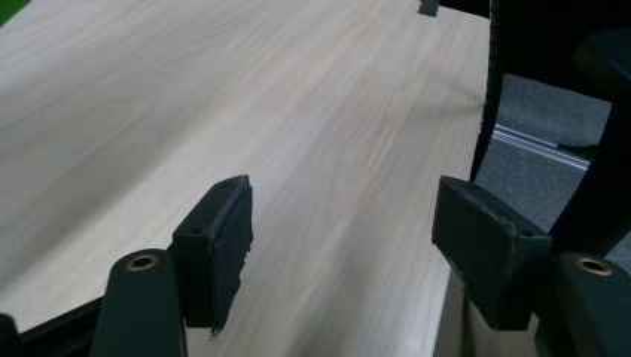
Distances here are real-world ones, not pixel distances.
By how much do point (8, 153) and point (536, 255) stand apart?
0.897ft

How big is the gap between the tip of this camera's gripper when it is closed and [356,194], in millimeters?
88

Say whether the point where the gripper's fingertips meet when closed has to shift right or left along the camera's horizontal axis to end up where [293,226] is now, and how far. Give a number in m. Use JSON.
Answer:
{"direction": "left", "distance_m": 0.022}

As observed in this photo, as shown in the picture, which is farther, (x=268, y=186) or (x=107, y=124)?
(x=107, y=124)

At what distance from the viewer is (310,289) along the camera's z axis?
161mm

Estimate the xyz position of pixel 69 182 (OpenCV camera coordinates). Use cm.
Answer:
(-14.6, 0.2, 18.9)

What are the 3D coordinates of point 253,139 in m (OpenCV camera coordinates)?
(-0.043, -0.027, 0.223)

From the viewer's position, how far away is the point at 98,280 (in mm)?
155

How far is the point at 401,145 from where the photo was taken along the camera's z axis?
230mm

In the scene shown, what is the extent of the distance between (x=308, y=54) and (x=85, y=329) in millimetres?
279

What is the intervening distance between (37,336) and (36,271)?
5.28 inches

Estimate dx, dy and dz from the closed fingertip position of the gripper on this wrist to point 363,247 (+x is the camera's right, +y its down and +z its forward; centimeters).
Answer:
(1.7, 3.0, 6.4)

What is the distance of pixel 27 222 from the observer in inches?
6.76

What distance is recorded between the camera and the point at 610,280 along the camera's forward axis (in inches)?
2.42

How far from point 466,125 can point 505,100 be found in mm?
1274

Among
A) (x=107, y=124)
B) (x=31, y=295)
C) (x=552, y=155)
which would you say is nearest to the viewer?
(x=31, y=295)

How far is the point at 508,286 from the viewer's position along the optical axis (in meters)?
0.070

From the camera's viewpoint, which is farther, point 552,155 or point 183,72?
point 552,155

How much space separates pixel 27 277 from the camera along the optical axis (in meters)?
0.154

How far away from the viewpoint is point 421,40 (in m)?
0.330

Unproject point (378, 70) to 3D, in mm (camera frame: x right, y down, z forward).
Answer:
(56, -97, 288)

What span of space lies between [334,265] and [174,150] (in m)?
0.127

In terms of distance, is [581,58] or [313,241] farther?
[581,58]

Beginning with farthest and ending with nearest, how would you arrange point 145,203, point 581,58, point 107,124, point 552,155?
point 552,155 → point 581,58 → point 107,124 → point 145,203

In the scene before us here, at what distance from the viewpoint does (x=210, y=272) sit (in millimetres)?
70

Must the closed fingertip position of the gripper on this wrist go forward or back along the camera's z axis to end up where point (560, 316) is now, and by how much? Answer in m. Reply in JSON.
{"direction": "back", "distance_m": 0.049}

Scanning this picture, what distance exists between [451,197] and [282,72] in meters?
0.216
